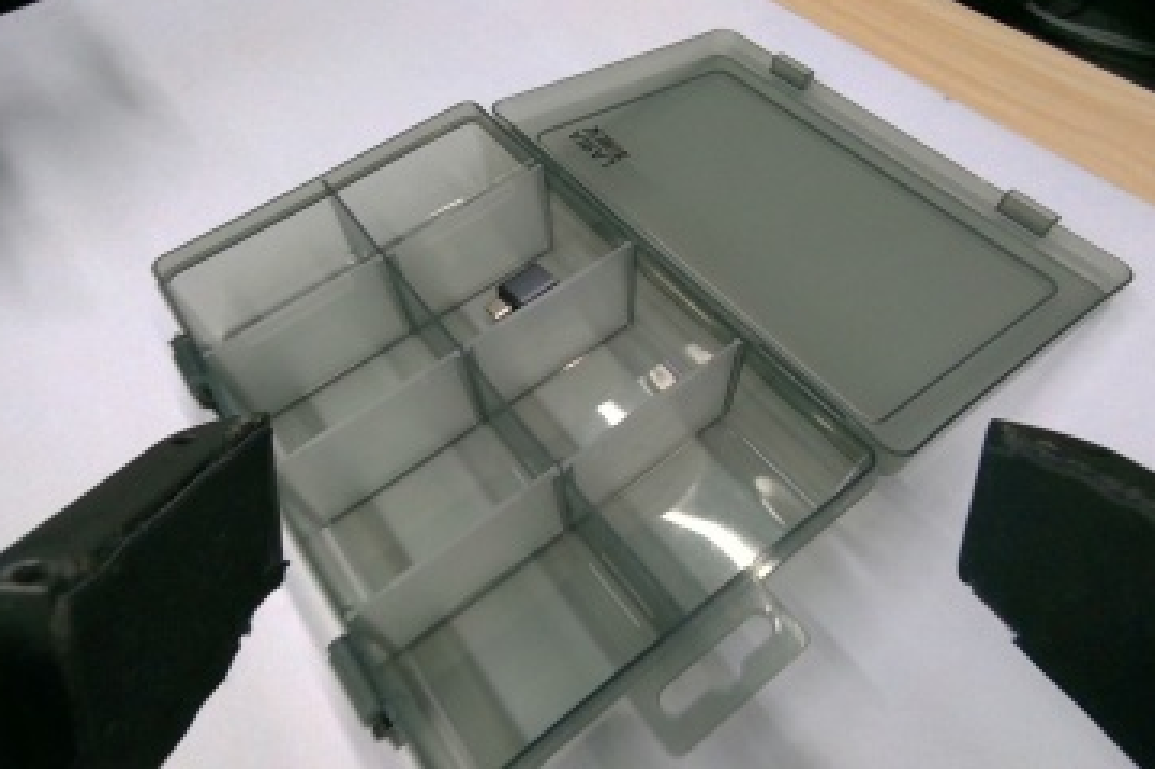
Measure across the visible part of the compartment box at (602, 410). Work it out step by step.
Actual span ≈ 27.8 cm
Edges: (310, 561), (1020, 197)
Span in pixels = √((1020 - 310)² + (561 - 197)²) = 798 px
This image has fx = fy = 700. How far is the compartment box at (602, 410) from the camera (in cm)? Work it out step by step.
Distance = focal length × actual span / span in pixels = 700 × 27.8 / 798 = 24.4 cm
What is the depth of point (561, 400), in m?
0.238
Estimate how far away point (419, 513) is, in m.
0.221
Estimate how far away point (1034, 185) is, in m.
0.272
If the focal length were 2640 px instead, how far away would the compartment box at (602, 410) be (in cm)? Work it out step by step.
Distance = focal length × actual span / span in pixels = 2640 × 27.8 / 798 = 92.0 cm
